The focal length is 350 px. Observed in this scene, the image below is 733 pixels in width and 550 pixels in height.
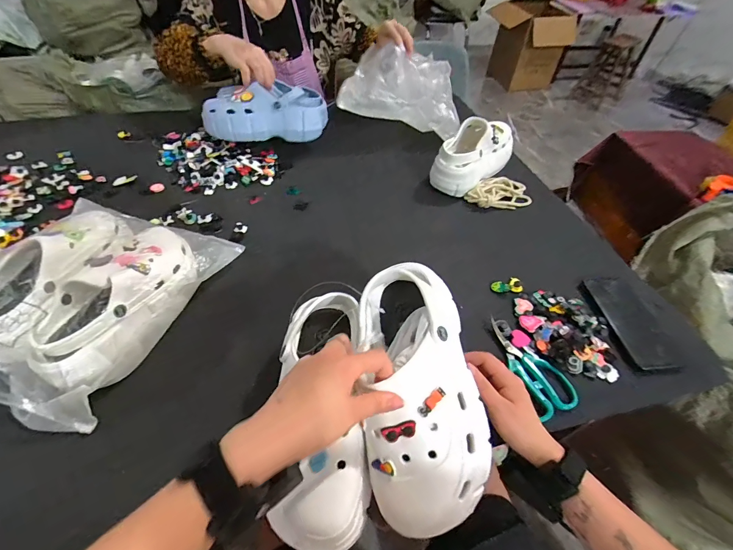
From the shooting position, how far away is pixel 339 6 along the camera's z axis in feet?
3.40

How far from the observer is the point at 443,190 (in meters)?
0.74

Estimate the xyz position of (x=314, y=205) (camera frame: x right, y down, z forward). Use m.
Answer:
(-0.107, -0.142, 0.725)

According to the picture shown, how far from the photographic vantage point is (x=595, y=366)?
1.609 feet

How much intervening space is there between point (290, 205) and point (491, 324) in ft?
1.46

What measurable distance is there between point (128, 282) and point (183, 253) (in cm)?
9.8

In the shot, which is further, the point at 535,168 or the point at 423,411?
the point at 535,168

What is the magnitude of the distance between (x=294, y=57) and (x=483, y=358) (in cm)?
101.9

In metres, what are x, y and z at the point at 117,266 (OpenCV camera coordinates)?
(-0.341, -0.012, 0.483)

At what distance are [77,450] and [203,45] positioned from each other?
78.9 cm

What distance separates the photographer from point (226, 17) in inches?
37.34

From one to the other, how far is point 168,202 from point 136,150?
22.9 centimetres

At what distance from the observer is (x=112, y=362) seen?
0.44 m

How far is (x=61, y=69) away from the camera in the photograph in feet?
3.54

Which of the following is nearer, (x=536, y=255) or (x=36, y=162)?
(x=536, y=255)

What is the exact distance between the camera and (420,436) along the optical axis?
0.33 m

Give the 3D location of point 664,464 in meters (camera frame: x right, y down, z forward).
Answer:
(0.674, 0.430, 0.796)

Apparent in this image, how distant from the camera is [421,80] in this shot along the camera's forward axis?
2.959ft

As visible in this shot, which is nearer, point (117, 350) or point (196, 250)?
point (117, 350)

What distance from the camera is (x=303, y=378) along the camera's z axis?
0.28 m

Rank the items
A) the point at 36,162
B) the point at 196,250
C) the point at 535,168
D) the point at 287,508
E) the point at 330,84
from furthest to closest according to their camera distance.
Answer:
the point at 535,168 → the point at 330,84 → the point at 36,162 → the point at 196,250 → the point at 287,508

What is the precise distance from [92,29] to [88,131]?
1.75m

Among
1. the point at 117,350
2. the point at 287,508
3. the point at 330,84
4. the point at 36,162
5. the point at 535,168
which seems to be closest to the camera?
the point at 287,508
